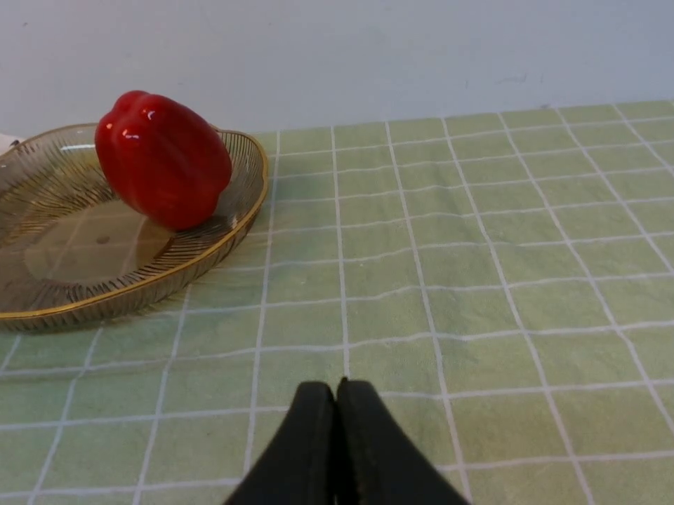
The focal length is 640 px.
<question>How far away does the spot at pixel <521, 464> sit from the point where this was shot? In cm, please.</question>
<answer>Roughly 27.6 centimetres.</answer>
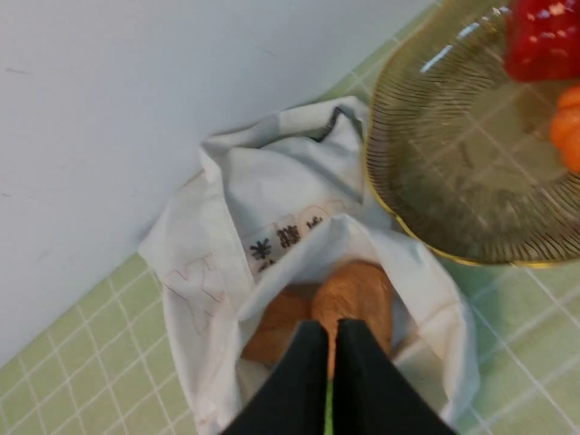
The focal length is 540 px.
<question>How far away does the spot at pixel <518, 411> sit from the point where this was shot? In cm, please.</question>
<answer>Roughly 37.2 centimetres.</answer>
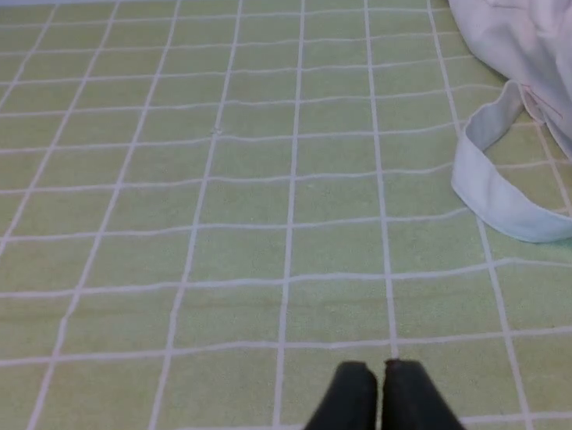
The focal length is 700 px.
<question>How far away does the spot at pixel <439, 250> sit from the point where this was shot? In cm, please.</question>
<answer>Roughly 32.3 centimetres.</answer>
